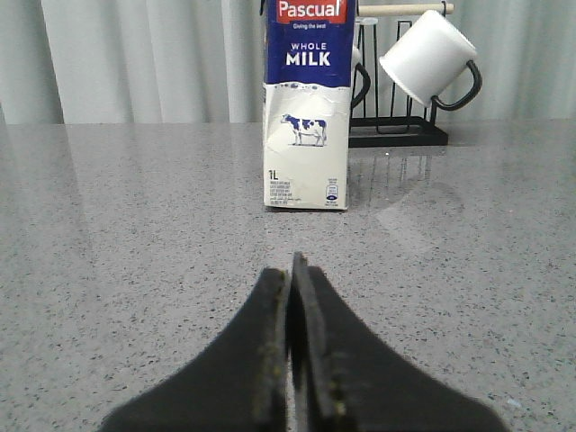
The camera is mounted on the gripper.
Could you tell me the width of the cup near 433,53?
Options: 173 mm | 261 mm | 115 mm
115 mm
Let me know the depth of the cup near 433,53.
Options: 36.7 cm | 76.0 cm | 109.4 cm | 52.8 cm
52.8 cm
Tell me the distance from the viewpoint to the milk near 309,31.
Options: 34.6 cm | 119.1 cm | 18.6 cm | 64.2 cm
34.6 cm
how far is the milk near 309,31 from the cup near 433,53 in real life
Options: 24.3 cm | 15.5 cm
24.3 cm
